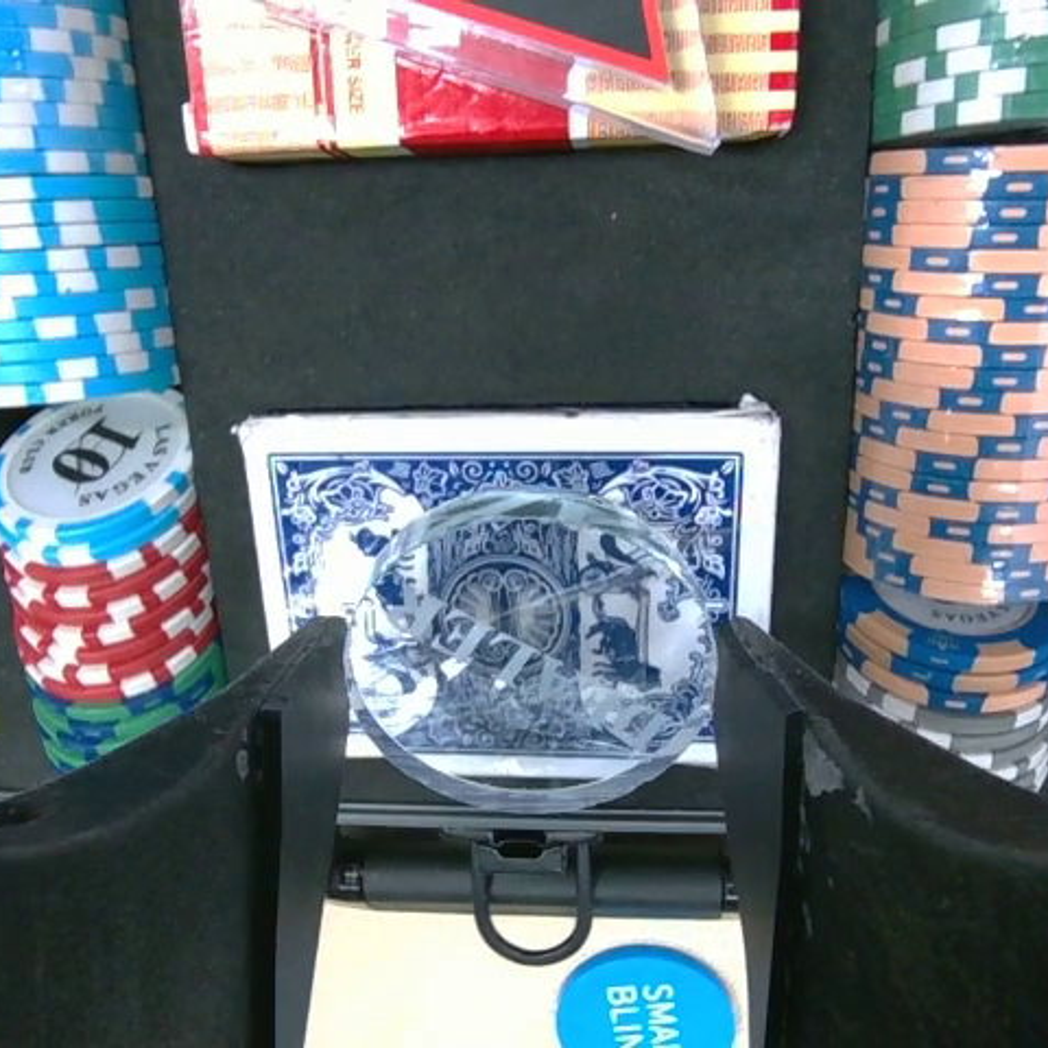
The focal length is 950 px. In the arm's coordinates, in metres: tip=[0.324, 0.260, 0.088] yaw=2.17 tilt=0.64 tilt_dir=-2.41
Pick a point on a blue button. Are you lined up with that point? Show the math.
Blue button: at (645, 998)
Going straight down, the gripper lands at: (541, 609)
Gap right in the picture ≈ 0.023 m
Gap up in the picture ≈ -0.139 m
Picture right, in the arm's axes = (cos(yaw), sin(yaw)) = (cos(2.17), sin(2.17)) = (-0.564, 0.826)
Picture up, in the arm's axes = (-sin(yaw), cos(yaw)) = (-0.826, -0.564)
Move = gap right * picture right + gap up * picture up = 0.023 * (-0.564, 0.826) + (-0.139) * (-0.826, -0.564) = (0.102, 0.097) m
Goal = tip + move = (0.324, 0.260) + (0.102, 0.097) = (0.426, 0.357) m
Distance to move = sqrt(0.102^2 + 0.097^2) = 0.141 m
Lined up (within 0.02 m)? 0.141 >= 0.02, so no
